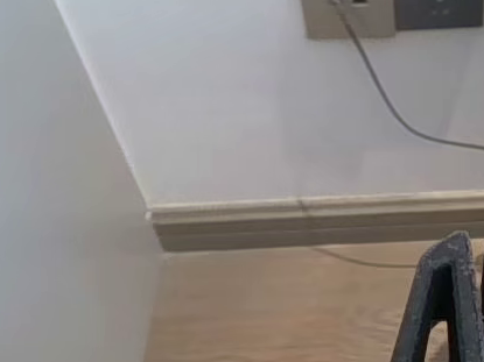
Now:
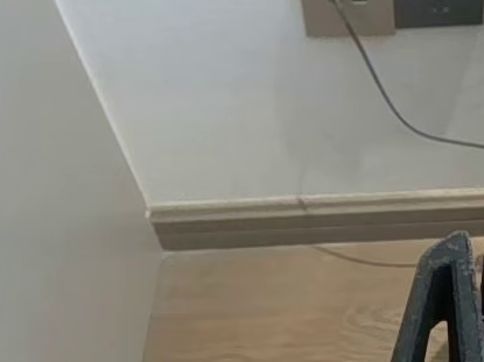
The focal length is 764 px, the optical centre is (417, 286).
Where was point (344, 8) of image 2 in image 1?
[345, 11]
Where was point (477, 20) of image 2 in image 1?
[477, 22]
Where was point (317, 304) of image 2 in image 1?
[318, 306]
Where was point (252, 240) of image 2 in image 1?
[253, 242]
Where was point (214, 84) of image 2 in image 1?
[214, 86]
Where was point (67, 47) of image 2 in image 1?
[68, 50]
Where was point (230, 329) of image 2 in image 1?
[230, 331]
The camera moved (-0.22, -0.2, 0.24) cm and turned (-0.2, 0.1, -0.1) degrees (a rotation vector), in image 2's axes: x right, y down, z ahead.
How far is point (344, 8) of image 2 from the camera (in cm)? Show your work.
In image 1: (345, 11)
Lens distortion: small
Without the rotation = (345, 11) rotated by (0.2, -0.1, 0.1) degrees = (344, 8)
Shift in x = 344 - 344 = 0 px, too small to triangulate
Depth ≈ 71.6 cm
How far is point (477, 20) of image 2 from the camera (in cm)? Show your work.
In image 1: (477, 22)
Lens distortion: small
Without the rotation = (477, 22) rotated by (0.2, -0.1, 0.1) degrees = (476, 19)
Shift in x = 476 - 477 = -1 px, too small to triangulate
Depth ≈ 74.0 cm
